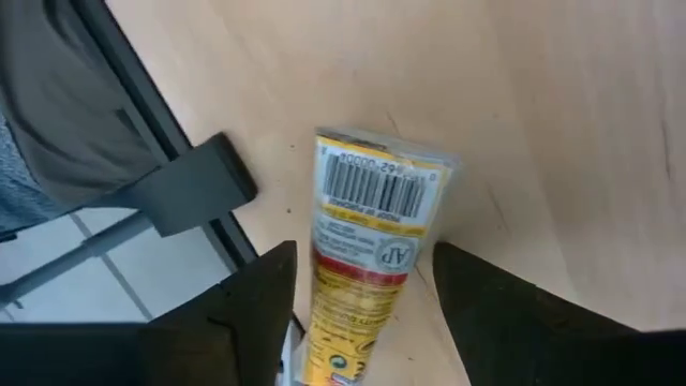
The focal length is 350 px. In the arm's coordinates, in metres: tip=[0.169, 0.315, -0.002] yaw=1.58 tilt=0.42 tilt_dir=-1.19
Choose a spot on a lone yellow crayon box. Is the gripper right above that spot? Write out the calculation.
Lone yellow crayon box: at (370, 231)
Where the gripper would land: (374, 253)
Gap right in the image ≈ 0.001 m
Gap up in the image ≈ 0.016 m
Image right, in the arm's axes = (cos(yaw), sin(yaw)) = (cos(1.58), sin(1.58)) = (-0.009, 1.000)
Image up, in the arm's axes = (-sin(yaw), cos(yaw)) = (-1.000, -0.009)
Move = gap right × image right + gap up × image up = 0.001 × (-0.009, 1.000) + 0.016 × (-1.000, -0.009) = (-0.016, 0.001) m
Target = tip + move = (0.169, 0.315) + (-0.016, 0.001) = (0.153, 0.316) m
Length of the move = √((-0.016)² + 0.001²) = 0.016 m
Lined up (within 0.02 m)? 0.016 < 0.02, so yes
